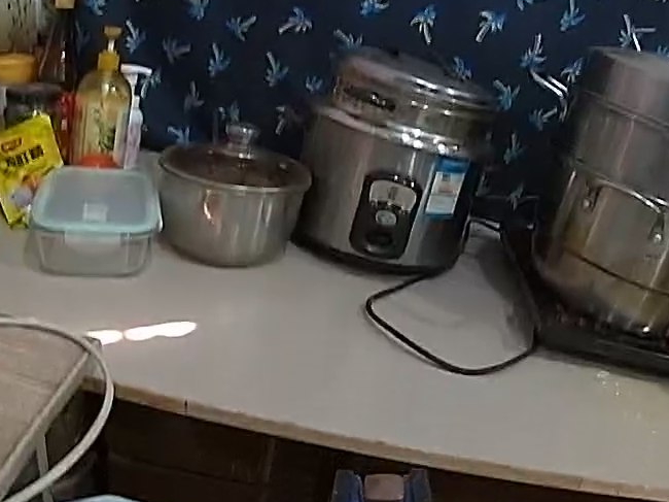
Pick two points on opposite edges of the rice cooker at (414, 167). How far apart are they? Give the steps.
True span ≈ 22.5 cm
Edges: (306, 138), (476, 185)
Span in the image = sqrt((476 - 306)^2 + (185 - 138)^2) = 176 px
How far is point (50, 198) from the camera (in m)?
0.634
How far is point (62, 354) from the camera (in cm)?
47.3
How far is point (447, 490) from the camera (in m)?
0.671
